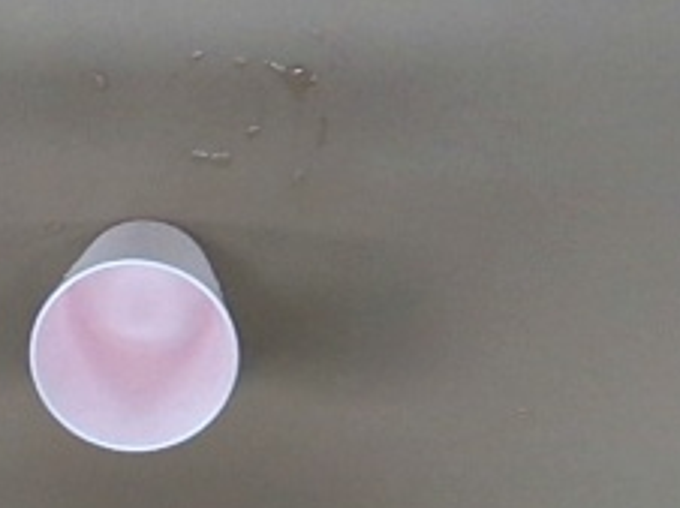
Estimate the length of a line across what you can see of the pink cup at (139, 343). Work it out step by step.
Real size ~ 8.1 cm
Endpoints: (61, 422), (212, 271)
Size in pixels = sqrt((212 - 61)**2 + (422 - 271)**2) = 214 px
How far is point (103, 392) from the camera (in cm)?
46.7
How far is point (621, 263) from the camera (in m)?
0.506
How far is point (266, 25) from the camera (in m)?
0.469
